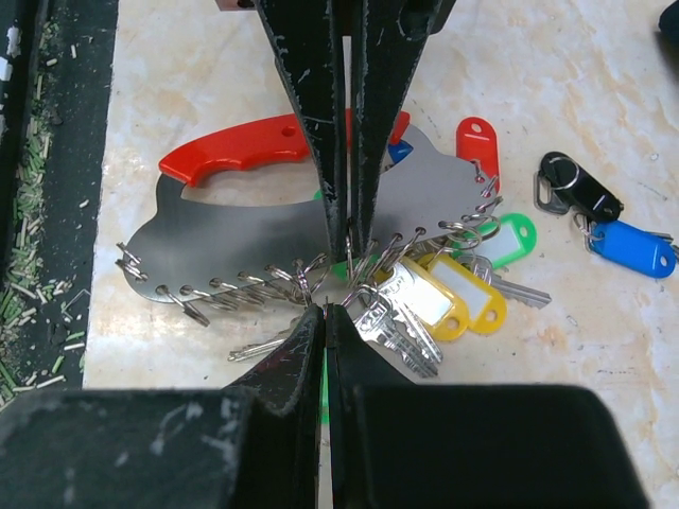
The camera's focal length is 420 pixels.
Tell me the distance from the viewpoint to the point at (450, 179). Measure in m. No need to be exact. About 0.17 m.
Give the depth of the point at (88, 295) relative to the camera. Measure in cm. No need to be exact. About 19 cm.
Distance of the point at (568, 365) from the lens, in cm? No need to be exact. About 20 cm.
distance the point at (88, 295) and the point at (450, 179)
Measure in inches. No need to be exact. About 7 in.
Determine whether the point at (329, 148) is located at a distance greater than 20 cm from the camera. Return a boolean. False
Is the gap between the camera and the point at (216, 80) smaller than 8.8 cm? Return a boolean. False
